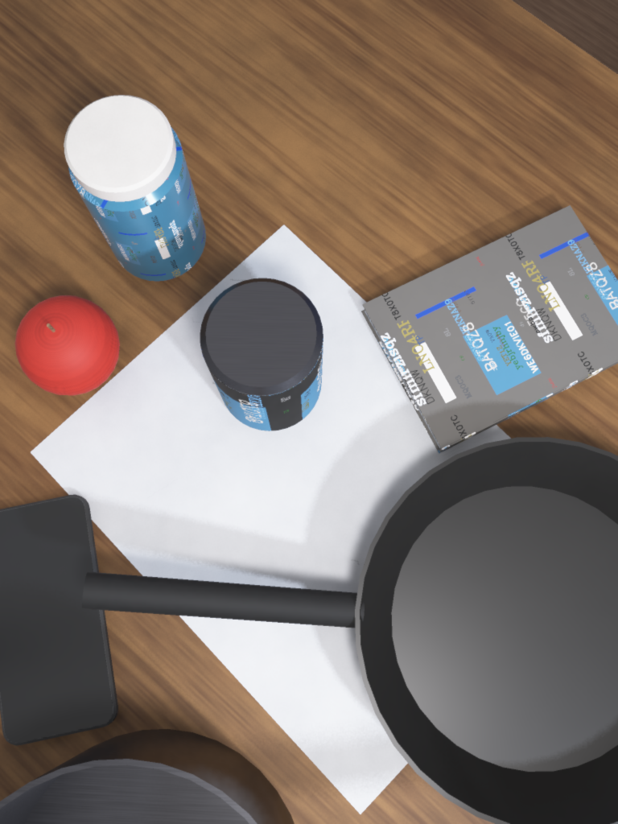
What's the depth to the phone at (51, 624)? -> 527 millimeters.
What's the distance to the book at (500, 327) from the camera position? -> About 567 millimeters.
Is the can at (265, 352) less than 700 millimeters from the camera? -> yes
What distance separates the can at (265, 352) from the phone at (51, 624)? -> Around 239 millimeters, point to point.
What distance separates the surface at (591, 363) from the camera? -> I'd say 560 millimeters.
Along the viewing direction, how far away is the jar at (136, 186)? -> Somewhere near 463 millimeters.
